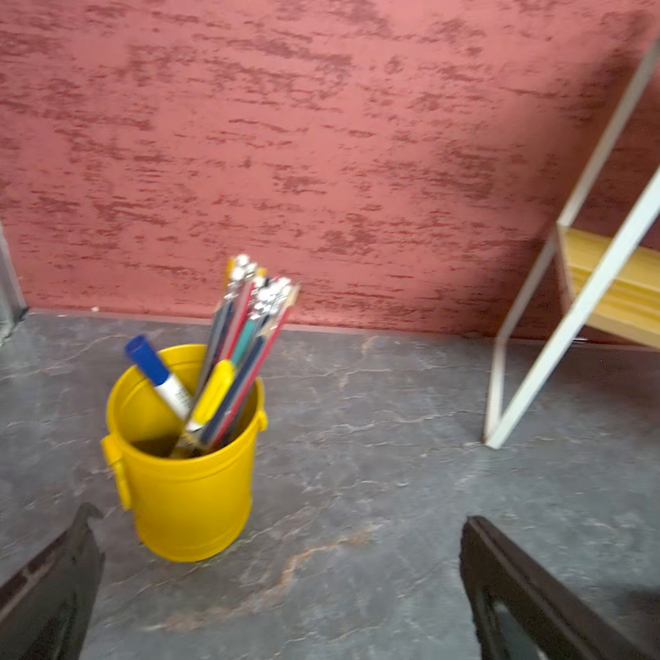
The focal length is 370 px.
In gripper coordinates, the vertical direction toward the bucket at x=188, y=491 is down.
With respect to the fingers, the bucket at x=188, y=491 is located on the left.
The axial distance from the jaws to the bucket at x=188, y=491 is 9.1 centimeters.
